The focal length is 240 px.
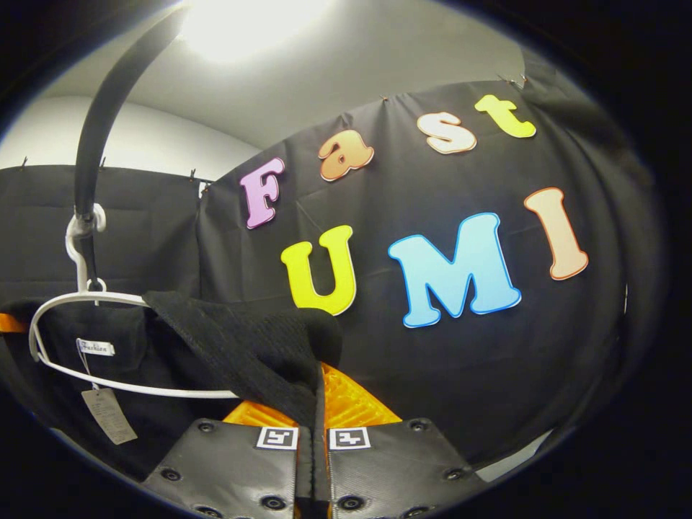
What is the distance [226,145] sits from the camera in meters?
1.983

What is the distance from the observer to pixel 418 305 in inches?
24.06

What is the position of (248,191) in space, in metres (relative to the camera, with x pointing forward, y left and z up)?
(0.911, 0.413, 0.344)

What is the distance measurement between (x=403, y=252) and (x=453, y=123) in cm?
54.0

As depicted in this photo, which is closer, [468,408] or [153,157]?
[468,408]

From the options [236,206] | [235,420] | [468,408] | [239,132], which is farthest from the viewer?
[239,132]

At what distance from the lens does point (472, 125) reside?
56.0cm

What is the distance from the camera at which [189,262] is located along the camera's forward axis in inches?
35.33

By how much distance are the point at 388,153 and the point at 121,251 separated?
109.8cm

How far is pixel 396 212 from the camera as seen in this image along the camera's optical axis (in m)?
0.662

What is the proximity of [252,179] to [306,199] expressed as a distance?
1.081 feet

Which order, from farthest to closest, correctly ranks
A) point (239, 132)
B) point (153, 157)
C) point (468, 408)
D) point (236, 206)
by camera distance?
point (239, 132) > point (153, 157) > point (236, 206) > point (468, 408)

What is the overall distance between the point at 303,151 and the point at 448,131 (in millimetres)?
556

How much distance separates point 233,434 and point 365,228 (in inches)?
26.54

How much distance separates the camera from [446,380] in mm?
545

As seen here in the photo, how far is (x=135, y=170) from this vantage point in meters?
0.705

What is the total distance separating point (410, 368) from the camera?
59.5 centimetres

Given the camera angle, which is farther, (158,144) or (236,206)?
(158,144)

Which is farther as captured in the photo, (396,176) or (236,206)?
(236,206)

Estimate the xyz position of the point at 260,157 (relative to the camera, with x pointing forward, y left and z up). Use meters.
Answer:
(0.910, 0.365, 0.532)

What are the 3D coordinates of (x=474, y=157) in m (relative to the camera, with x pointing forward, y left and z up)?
(0.564, -0.404, 0.349)

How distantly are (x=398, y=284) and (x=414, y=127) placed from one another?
59.3 centimetres

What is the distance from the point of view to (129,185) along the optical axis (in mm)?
670
